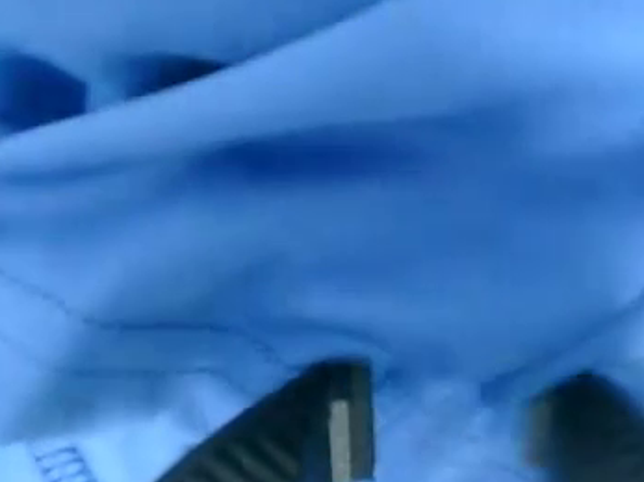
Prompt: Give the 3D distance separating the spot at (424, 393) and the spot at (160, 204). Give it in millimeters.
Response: About 50 mm

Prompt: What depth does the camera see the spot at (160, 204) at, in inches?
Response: About 5 in

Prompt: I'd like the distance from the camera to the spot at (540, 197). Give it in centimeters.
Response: About 12 cm

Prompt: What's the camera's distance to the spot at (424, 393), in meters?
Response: About 0.13 m

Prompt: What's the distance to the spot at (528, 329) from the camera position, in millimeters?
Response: About 124 mm

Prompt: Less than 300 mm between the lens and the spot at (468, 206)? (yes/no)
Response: Yes

